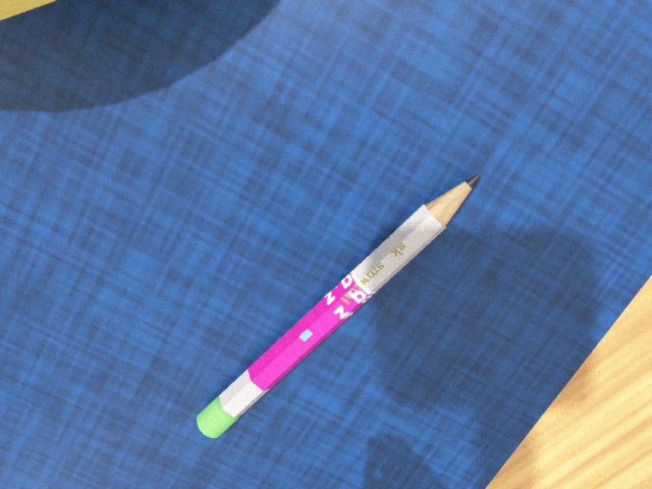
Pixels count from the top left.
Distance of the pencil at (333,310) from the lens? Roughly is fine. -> 17 centimetres
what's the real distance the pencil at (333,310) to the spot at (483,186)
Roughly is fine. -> 5 centimetres
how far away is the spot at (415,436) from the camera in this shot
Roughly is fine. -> 19 centimetres
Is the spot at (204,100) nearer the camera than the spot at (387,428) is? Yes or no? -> Yes
